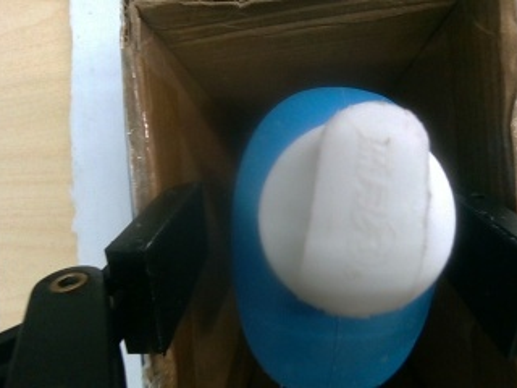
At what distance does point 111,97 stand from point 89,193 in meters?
0.073

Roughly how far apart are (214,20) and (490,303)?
0.322 ft

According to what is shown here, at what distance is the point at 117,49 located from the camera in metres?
0.272

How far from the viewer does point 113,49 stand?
273 mm

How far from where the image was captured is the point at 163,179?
3.52 inches

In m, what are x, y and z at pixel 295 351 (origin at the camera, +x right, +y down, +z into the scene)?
(0.007, 0.031, 0.069)

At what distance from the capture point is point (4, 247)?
0.290 m

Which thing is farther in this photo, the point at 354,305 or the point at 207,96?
the point at 207,96

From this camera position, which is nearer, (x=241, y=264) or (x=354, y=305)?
(x=354, y=305)

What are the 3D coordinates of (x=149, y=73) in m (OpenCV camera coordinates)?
(-0.030, -0.033, 0.098)

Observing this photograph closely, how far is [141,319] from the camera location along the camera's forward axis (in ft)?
0.223

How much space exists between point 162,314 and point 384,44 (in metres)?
0.095

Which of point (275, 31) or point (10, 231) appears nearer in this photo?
point (275, 31)

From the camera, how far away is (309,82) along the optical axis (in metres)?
0.134

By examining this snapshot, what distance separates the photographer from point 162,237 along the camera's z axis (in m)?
0.070

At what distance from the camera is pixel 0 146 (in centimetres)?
29.4

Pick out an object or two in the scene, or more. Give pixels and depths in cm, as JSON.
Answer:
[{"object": "blue-and-white ball", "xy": [346, 243], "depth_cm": 4.5}]
